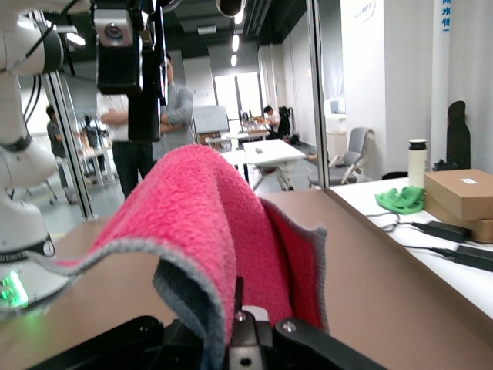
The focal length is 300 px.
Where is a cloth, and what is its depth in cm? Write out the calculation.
Position in the image: (406, 202)
Opposite edges: (378, 202), (423, 199)
Span in pixels = sqrt((423 - 378)^2 + (202 - 199)^2) = 45 px
Physical span: about 15.7 cm
Depth = focal length * physical span / span in pixels = 300 * 15.7 / 45 = 104.7 cm
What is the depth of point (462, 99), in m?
2.373
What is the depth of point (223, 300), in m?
0.098
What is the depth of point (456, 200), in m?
0.839
